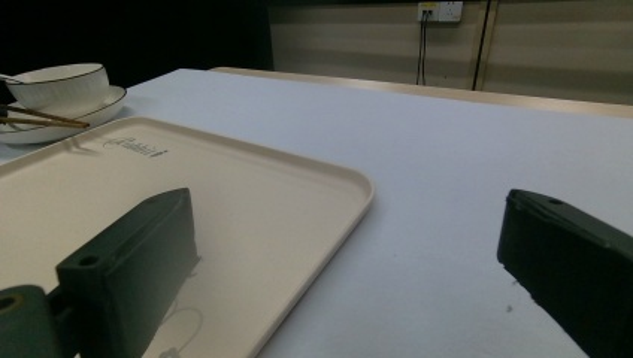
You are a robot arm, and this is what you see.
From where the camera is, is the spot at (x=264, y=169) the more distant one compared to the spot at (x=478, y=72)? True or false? false
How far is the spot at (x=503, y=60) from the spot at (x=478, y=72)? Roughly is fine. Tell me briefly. Straight-line distance, the spot at (x=503, y=60) to the spot at (x=478, y=72): 11cm.
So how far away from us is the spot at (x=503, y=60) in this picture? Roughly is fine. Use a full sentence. In this image, the depth of the spot at (x=503, y=60) is roughly 140cm.
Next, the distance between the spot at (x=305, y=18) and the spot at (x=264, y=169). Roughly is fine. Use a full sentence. The distance of the spot at (x=305, y=18) from the spot at (x=264, y=169) is about 176cm.
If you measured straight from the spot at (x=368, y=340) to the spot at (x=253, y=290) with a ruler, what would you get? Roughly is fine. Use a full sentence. The Euclidean distance from the spot at (x=368, y=340) to the spot at (x=253, y=290) measures 7cm.
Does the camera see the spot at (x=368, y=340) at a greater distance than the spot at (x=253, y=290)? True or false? false
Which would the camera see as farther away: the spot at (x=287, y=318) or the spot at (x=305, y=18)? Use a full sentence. Out of the spot at (x=287, y=318) and the spot at (x=305, y=18), the one further from the camera is the spot at (x=305, y=18).
